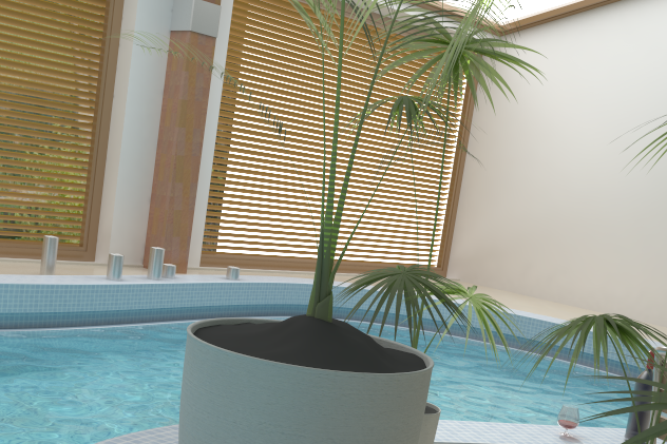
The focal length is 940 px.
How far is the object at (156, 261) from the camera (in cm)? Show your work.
Opposite edges: (157, 246), (153, 280)
Actual size ≈ 27.1 cm
Size in the image = √((157 - 153)² + (280 - 246)²) = 34 px
Depth = focal length · actual size / size in the image = 940 · 27.1 / 34 = 749.2 cm
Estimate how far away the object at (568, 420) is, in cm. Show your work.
Opposite edges: (567, 405), (567, 436)
Actual size ≈ 14.3 cm
Size in the image = 436 - 405 = 31 px
Depth = focal length · actual size / size in the image = 940 · 14.3 / 31 = 433.6 cm
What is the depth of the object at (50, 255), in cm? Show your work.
Opposite edges: (51, 235), (46, 274)
Actual size ≈ 31.1 cm
Size in the image = √((51 - 46)² + (274 - 235)²) = 39 px
Depth = focal length · actual size / size in the image = 940 · 31.1 / 39 = 749.6 cm
